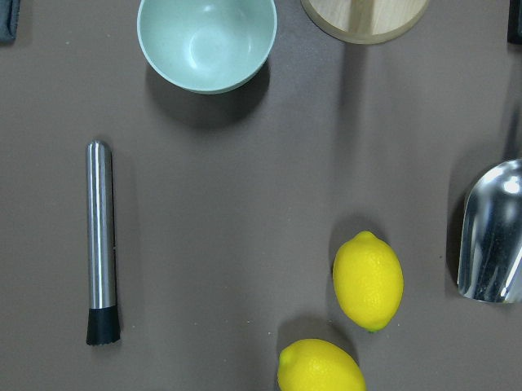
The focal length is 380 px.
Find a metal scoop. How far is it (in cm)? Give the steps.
Pixel: (490, 268)
Opposite edges: (489, 169), (489, 301)
Size in pixels = 301 - 169 = 132 px
Physical size: about 13.4 cm
Distance from the camera = focal length * physical size / size in pixels = 380 * 13.4 / 132 = 38.6 cm
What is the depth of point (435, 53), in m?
0.41
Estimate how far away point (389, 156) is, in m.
0.40
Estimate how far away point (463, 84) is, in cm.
40.8
